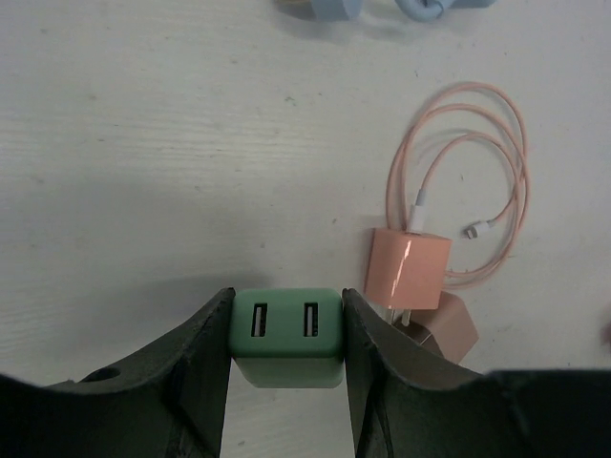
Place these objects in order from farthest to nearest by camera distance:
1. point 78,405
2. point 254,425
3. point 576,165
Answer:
1. point 576,165
2. point 254,425
3. point 78,405

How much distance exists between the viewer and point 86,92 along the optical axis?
0.154 metres

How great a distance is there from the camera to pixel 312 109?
7.79 inches

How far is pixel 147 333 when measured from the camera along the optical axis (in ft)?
0.578

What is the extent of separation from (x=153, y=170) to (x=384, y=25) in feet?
0.494

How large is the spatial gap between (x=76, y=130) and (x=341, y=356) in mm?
140

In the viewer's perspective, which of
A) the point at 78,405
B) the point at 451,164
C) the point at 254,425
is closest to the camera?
the point at 78,405

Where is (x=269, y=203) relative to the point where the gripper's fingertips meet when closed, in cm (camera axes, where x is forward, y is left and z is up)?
(4.6, 1.4, 3.9)

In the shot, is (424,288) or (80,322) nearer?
(80,322)

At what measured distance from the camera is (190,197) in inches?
6.97

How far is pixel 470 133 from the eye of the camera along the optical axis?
0.249 meters

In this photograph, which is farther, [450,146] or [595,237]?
[595,237]

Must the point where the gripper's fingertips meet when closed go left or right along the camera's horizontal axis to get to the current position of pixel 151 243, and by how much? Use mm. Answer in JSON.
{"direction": "left", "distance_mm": 66}

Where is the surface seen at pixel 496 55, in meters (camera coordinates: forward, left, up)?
(0.251, -0.126, 0.120)

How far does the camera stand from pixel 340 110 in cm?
20.5

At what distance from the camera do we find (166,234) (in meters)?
0.174

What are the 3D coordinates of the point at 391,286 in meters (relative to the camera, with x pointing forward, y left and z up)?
(0.205, -0.044, -0.030)

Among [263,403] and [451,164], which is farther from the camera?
[451,164]

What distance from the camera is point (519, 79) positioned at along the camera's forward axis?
0.865ft

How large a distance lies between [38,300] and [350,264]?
15.4 cm

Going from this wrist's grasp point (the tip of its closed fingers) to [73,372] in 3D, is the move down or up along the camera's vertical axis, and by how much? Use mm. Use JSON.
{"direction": "down", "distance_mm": 38}

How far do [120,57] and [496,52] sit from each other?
0.763 ft

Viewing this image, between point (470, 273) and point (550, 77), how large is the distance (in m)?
0.161

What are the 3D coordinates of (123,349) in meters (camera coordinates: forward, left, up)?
(0.172, 0.088, -0.055)

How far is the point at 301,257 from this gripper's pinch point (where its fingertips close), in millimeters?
59

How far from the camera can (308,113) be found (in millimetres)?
197

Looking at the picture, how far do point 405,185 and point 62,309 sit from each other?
0.628 ft
